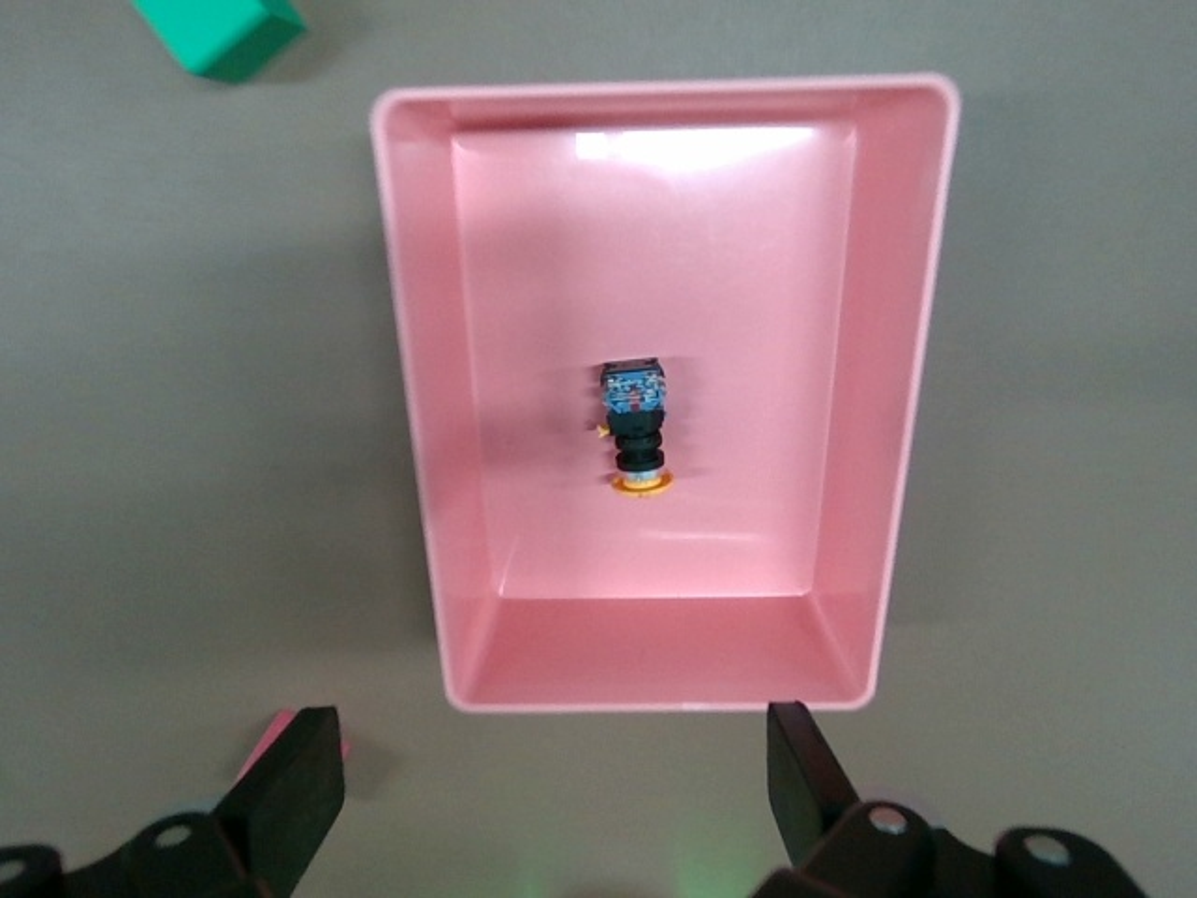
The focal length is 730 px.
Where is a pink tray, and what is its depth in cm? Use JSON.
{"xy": [737, 232], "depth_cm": 40.5}
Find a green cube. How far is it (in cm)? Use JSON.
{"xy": [221, 38], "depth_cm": 33.2}
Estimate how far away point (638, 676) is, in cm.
43.2
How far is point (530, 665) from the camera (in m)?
0.443
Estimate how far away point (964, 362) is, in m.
0.431
